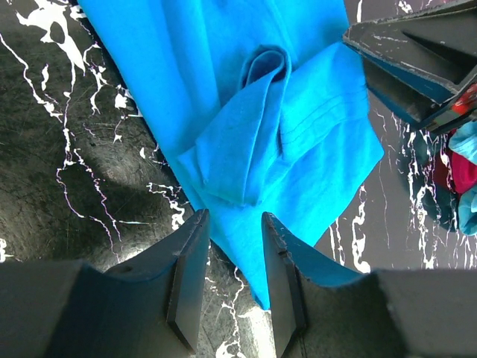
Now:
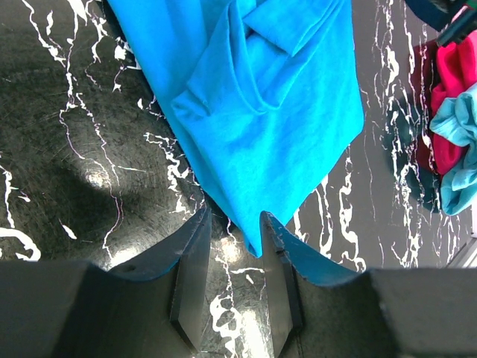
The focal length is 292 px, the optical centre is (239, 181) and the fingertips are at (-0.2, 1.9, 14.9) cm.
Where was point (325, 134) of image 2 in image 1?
[334, 177]
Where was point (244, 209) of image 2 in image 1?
[253, 266]
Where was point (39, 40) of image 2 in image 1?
[33, 97]
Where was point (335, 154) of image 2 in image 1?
[347, 197]
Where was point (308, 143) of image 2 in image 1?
[318, 188]
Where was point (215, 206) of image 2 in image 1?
[222, 253]
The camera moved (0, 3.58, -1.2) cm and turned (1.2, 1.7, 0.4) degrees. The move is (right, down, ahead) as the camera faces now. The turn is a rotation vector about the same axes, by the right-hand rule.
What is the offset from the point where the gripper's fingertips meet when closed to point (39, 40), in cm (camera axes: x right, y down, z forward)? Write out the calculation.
In image 1: (33, 97)
Lens distortion: small
Corrected for the turn = (33, 97) rotated by (-1.2, -1.7, -0.4) degrees = (20, 103)
Disparity in y = 103 - 40 = 63 px
Pixels from centre = 103 - 181 = -78 px
Depth = (focal length × move down - pixels from centre × move ahead) / disparity = (292 × 3.58 - (-78) × (-1.2)) / 63 = (1045.36 - 93.6) / 63 = 951.76 / 63 = 15.1 cm
Right of the camera ≈ -10.5 cm
Down from the camera ≈ -7.5 cm
From the fingertips = (right, down, depth) - fingertips = (-10.5, -7.5, 15.1) - (-0.2, 1.9, 14.9) = (-10.3, -9.4, 0.2) cm
Between the fingers? no
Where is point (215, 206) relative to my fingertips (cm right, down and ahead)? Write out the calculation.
In image 1: (222, 253)
Lens distortion: small
Corrected for the turn = (222, 253) rotated by (-1.2, -1.7, -0.4) degrees = (214, 260)
Disparity in y = 260 - 206 = 54 px
Pixels from centre = 260 - 181 = 79 px
Depth = (focal length × move down - pixels from centre × move ahead) / disparity = (292 × 3.58 - 79 × (-1.2)) / 54 = (1045.36 - (-94.8)) / 54 = 1140.16 / 54 = 21.1 cm
Right of the camera = (x - centre x) × depth / focal length = (215 - 239) × 21.1 / 292 = -1.7 cm
Down from the camera = (y - centre y) × depth / focal length = (206 - 181) × 21.1 / 292 = 1.8 cm
From the fingertips = (right, down, depth) - fingertips = (-1.7, 1.8, 21.1) - (-0.2, 1.9, 14.9) = (-1.5, -0.1, 6.2) cm
Between the fingers? no
